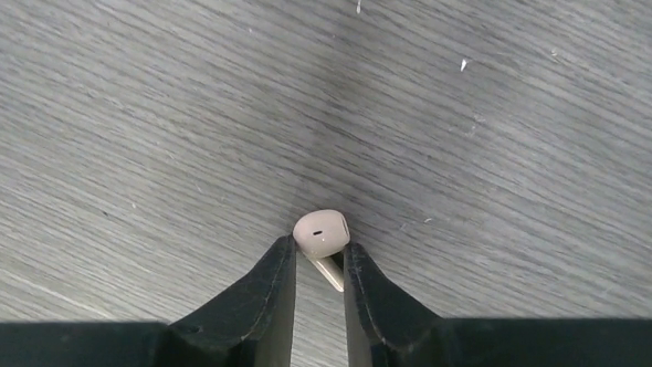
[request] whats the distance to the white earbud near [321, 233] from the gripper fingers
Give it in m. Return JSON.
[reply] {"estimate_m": 0.010}
